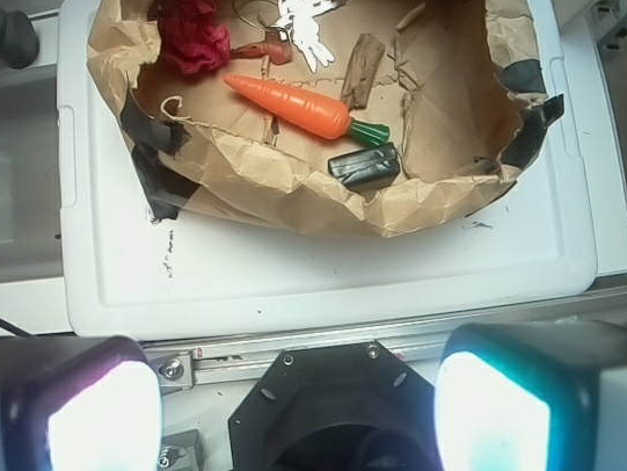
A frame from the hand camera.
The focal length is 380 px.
What depth would a depth sensor at the camera report for the point at 63,220, in centimeters? No need to be exact. Answer in a sentence. -> In this image, the depth of the point at 63,220 is roughly 28cm.
Q: distance between the point near 363,67 and the point at 63,220, in centimeters? No need to be exact. Answer in a sentence. -> A straight line from the point near 363,67 to the point at 63,220 would be 27cm long.
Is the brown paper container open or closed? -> It is open at the top, so the things inside can be seen.
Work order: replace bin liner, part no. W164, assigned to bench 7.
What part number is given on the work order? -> W164
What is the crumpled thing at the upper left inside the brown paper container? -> It is a crumpled, deep red piece of material that looks like paper or cloth.
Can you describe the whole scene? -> An open, wrinkled brown paper container with dark patches on its edges sits on a white plastic surface and holds a mix of small items, including an orange carrot, a piece of wood and a dark block. Below it are a metal rail and a black gripper part, with two bright glowing shapes at the bottom corners.
Where along the depth axis is the point at 194,29, counting from the camera, in centimeters? No need to be exact. Answer in a sentence. -> The point at 194,29 sits 27cm from the camera.
From the camera, how far is the point near 363,67, in centimeters? No need to be exact. Answer in a sentence. -> The distance from the camera to the point near 363,67 comes out to 30cm.
